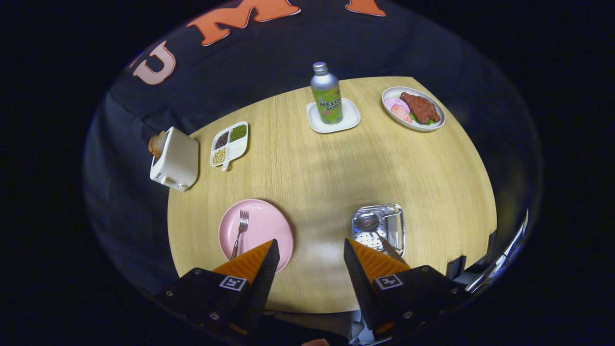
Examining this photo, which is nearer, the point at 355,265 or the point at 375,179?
the point at 355,265

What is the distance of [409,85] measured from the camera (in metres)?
0.393

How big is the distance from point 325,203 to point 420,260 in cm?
26.1

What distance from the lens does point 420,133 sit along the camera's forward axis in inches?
12.90

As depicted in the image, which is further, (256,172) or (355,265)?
(256,172)

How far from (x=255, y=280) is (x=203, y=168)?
525mm

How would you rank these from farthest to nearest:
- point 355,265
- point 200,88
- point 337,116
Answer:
point 200,88
point 337,116
point 355,265

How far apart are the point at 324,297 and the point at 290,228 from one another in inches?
7.92

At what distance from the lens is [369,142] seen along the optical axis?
0.353 metres

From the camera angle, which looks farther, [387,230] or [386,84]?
[386,84]

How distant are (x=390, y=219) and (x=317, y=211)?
5.86 inches

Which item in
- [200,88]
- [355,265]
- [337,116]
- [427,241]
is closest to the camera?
[355,265]

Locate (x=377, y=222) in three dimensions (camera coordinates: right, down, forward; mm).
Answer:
(123, 92, 264)

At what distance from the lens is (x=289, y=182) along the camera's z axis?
0.362 metres

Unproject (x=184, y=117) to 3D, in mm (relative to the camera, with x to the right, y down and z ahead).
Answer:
(-716, -401, 601)

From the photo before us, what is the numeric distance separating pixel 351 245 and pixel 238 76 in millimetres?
714

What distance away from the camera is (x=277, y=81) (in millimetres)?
520

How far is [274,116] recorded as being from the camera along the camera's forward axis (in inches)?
18.39

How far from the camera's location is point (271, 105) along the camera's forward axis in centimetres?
49.6

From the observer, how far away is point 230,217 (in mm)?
342

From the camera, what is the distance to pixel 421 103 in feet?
1.041

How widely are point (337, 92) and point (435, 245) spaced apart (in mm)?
433

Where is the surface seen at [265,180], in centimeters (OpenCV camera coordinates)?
(-11.4, 0.3, 38.0)
